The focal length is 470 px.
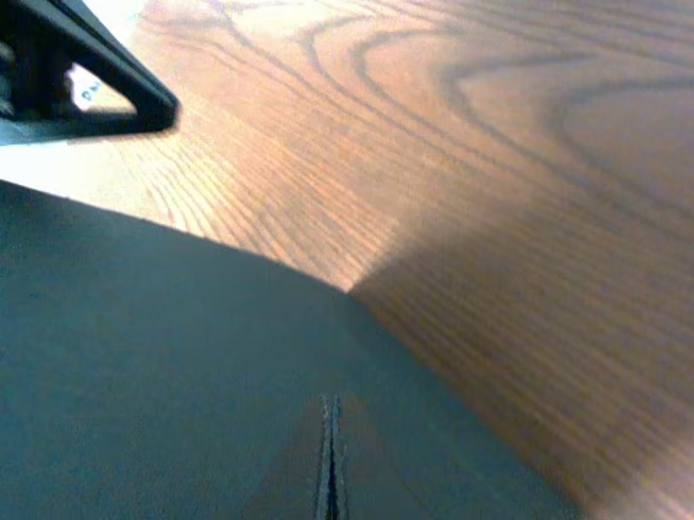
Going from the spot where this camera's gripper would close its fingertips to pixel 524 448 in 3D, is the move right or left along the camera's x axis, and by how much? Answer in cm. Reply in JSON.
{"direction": "right", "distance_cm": 10.1}

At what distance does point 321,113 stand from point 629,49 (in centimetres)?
24.7

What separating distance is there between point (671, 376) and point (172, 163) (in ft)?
1.79

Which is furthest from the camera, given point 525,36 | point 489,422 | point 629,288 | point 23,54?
point 525,36

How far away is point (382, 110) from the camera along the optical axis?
1.292ft

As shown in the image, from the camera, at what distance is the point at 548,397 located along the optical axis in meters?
0.26

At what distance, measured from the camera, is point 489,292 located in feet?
0.98

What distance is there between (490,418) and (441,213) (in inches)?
5.45

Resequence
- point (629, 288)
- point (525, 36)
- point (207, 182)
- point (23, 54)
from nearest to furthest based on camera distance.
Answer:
point (23, 54) < point (629, 288) < point (525, 36) < point (207, 182)

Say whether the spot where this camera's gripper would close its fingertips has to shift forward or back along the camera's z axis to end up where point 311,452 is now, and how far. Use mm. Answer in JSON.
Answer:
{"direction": "back", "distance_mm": 23}

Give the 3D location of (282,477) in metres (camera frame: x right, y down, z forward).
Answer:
(-0.009, 0.030, 0.065)

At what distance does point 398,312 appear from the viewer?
0.33 m

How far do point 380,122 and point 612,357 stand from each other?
0.801ft

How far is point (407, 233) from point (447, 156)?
0.06 m

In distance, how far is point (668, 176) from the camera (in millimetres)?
257

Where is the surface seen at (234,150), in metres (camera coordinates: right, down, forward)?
(-0.123, -0.119, 0.506)

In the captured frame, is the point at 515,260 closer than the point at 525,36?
Yes

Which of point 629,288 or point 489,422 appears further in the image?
point 489,422

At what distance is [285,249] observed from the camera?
1.363 feet

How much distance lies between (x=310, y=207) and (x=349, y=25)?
7.41 inches

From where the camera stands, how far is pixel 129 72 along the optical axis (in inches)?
7.18

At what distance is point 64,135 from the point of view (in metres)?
0.19

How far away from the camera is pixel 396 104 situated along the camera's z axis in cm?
38.7

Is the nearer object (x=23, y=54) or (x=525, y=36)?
(x=23, y=54)

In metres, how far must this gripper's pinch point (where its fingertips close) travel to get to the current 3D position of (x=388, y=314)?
0.24

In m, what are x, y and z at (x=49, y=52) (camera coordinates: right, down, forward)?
(-0.119, -0.083, 0.180)

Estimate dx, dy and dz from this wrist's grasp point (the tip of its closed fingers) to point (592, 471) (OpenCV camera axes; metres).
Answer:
(0.127, 0.072, 0.145)
